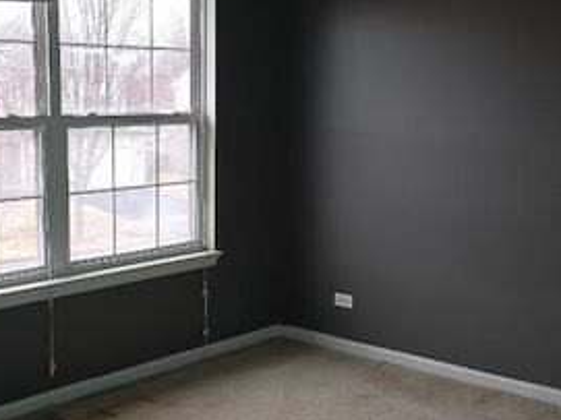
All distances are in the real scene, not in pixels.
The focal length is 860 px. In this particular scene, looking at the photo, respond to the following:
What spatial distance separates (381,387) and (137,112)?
1823 millimetres

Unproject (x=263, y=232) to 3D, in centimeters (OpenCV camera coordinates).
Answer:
(-10, 13, 502)

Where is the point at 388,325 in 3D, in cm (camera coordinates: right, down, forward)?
(57, 63, 472)

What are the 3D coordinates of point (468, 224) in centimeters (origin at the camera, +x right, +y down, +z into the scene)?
(92, 7, 441)

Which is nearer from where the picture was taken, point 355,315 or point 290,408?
point 290,408

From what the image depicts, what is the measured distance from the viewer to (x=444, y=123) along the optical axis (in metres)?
4.43

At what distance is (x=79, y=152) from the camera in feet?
13.0

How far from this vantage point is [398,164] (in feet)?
15.1

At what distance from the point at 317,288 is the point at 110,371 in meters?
1.38

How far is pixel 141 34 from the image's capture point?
4227 mm

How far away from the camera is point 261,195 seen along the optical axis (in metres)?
4.98

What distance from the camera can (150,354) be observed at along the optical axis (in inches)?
172

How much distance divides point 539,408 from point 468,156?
1235 mm

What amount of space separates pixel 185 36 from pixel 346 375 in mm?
1952

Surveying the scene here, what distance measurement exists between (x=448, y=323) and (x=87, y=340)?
1.83 metres

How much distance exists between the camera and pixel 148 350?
171 inches

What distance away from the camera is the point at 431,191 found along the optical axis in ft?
14.8

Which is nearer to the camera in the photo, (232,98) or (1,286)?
(1,286)

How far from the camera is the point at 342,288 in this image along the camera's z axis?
4.90 metres

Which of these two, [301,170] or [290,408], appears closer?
[290,408]

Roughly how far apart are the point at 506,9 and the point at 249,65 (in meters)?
1.35
